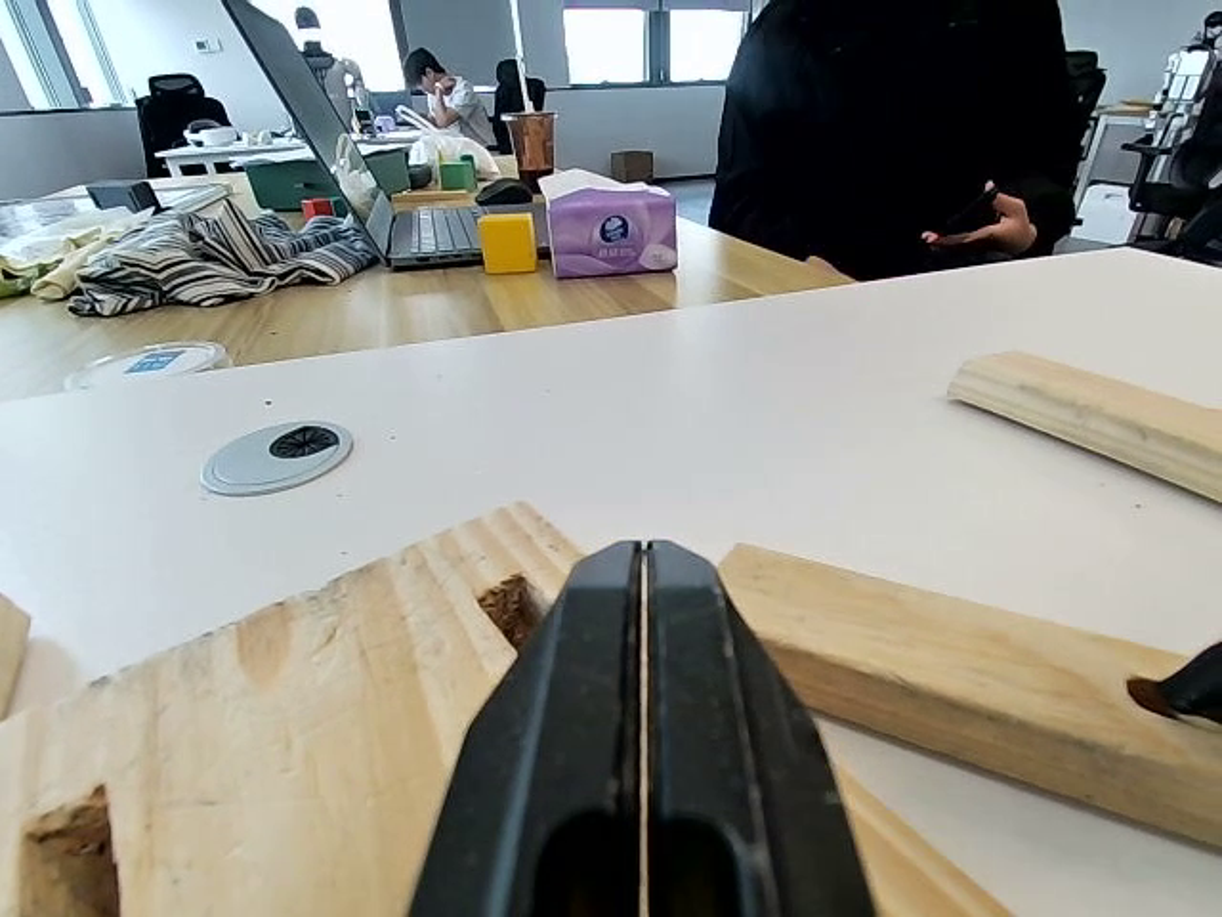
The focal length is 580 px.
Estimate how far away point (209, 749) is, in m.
0.111
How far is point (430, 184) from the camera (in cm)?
112.2
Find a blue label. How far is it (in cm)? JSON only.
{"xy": [149, 363], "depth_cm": 37.2}
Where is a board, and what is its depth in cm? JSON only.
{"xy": [1016, 696], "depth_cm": 12.3}
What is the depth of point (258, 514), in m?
0.219
